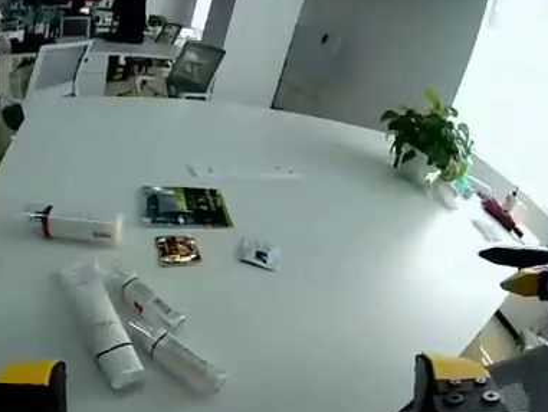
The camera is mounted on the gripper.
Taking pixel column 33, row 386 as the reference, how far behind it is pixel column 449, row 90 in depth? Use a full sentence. In this image, pixel column 449, row 90 is behind pixel column 33, row 386 by roughly 2139mm.
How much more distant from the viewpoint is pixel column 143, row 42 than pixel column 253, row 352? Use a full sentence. Depth-wise, pixel column 143, row 42 exceeds pixel column 253, row 352 by 2441mm.
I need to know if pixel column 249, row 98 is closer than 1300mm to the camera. no
